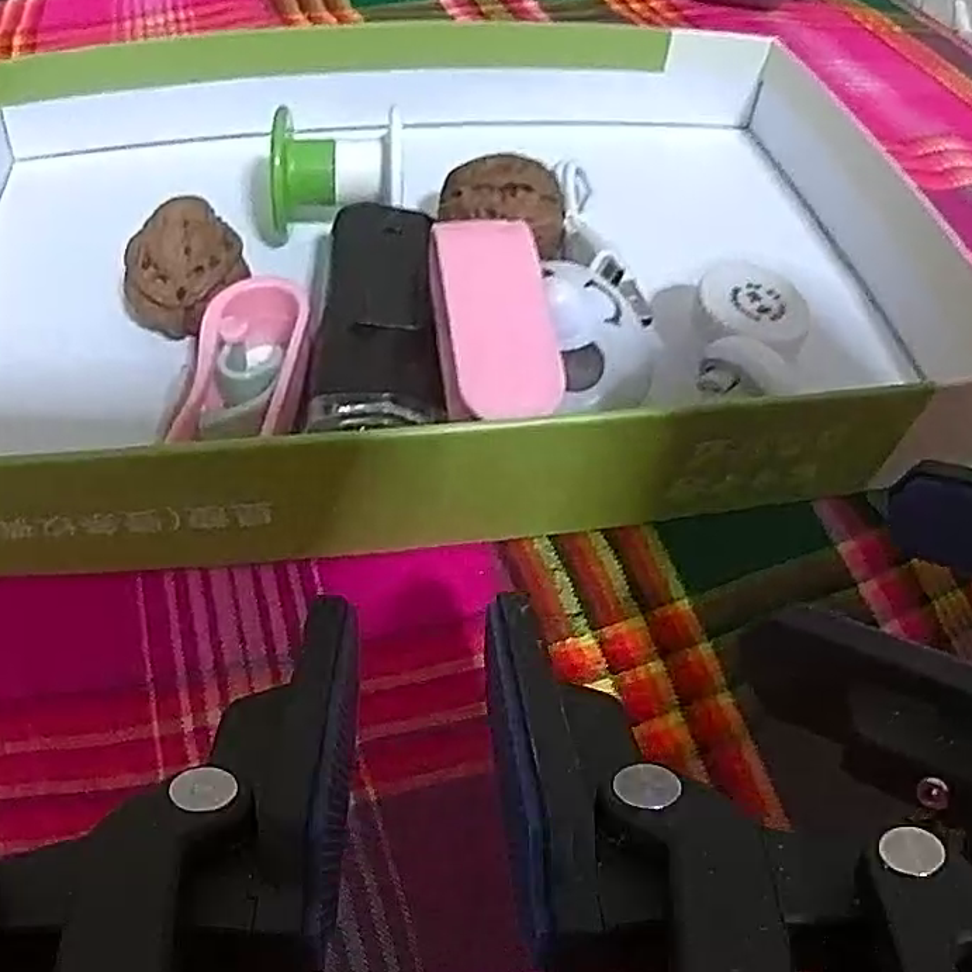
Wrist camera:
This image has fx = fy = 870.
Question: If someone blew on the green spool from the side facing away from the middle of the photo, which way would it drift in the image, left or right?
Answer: Right

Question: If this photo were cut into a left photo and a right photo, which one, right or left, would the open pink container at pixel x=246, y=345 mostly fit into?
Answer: Left

